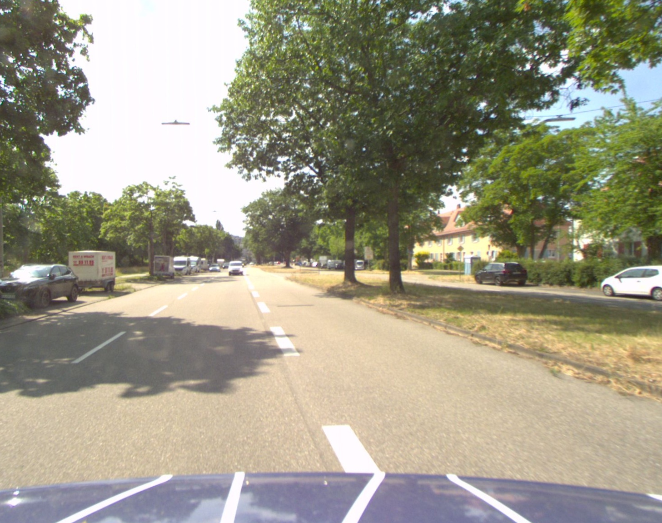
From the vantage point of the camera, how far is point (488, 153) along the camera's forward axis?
42.1m

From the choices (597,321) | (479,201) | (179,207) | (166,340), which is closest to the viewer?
(166,340)

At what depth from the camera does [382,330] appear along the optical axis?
10.2 metres

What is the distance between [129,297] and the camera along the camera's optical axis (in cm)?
1930

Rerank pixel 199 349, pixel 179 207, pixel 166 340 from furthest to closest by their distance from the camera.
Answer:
pixel 179 207 > pixel 166 340 > pixel 199 349

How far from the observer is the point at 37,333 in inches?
365

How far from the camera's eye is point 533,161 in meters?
34.0

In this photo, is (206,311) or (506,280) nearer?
(206,311)

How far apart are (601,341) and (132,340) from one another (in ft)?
29.3

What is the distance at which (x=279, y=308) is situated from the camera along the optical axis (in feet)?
47.3

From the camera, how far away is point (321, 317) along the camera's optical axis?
1241 centimetres

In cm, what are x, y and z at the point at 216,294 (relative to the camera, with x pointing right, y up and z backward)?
(-607, -173, -2059)

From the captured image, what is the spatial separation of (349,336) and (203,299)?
10735mm

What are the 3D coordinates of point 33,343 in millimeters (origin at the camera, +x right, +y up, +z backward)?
(-6663, -1846, -8003)

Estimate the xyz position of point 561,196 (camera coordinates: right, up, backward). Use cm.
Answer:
(1459, 429, -3178)

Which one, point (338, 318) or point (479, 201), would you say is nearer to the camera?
point (338, 318)

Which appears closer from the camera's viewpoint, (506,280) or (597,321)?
(597,321)

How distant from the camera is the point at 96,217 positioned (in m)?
54.0

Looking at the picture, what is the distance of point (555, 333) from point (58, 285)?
15505 millimetres

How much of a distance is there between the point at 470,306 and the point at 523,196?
2483 cm

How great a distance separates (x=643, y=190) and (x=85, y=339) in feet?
84.2

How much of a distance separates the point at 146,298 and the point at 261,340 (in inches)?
504

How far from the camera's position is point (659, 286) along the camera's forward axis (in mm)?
21068
